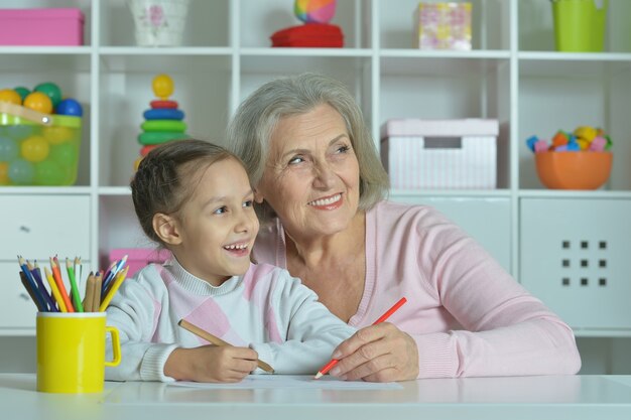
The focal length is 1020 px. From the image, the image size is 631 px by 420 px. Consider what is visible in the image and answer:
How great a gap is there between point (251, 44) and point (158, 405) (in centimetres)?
259

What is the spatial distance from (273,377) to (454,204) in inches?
76.0

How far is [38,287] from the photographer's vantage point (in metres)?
1.16

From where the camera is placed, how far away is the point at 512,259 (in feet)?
10.5

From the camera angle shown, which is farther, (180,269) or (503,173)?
(503,173)

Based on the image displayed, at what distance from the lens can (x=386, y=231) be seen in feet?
6.56

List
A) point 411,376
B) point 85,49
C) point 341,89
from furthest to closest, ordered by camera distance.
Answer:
point 85,49
point 341,89
point 411,376

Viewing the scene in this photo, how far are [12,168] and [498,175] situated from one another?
157cm

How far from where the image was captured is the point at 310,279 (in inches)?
78.5

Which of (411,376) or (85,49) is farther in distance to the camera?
(85,49)

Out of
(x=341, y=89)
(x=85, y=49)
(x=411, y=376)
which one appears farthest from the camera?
(x=85, y=49)

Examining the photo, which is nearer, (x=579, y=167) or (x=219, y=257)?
(x=219, y=257)

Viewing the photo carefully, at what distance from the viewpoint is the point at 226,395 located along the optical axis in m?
1.13

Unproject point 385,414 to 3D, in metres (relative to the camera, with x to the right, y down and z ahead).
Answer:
(0.07, 0.21, 1.02)

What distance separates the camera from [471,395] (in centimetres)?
117

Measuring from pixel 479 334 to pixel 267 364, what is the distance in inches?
13.9

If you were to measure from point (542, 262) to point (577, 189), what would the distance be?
27 centimetres

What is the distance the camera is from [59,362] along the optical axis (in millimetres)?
1146

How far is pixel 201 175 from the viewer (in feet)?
5.20

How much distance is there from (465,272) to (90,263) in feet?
5.39

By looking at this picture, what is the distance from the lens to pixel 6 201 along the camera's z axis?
3.15 meters

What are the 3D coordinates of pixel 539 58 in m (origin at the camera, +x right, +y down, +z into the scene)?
(0.72, -0.49, 3.27)

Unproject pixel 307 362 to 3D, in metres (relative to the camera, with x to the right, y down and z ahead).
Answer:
(-0.01, 0.21, 1.39)
